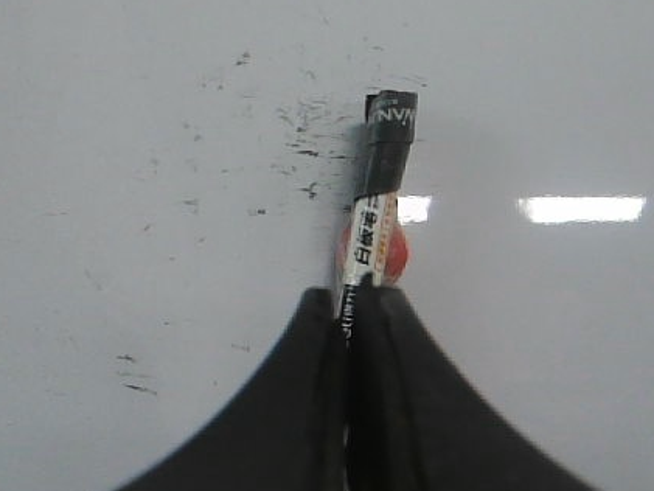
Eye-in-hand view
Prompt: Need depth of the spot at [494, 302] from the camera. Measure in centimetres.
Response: I'd say 33.2 centimetres.

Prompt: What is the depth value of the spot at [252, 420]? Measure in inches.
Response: Roughly 3.3 inches from the viewpoint.

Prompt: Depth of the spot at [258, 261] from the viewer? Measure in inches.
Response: 12.9 inches or so.

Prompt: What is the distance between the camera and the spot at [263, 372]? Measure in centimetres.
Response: The spot at [263, 372] sits about 9.8 centimetres away.

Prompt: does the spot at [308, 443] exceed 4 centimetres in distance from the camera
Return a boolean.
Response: true

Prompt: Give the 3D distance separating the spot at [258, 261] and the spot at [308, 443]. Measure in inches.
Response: Straight line: 9.9 inches.

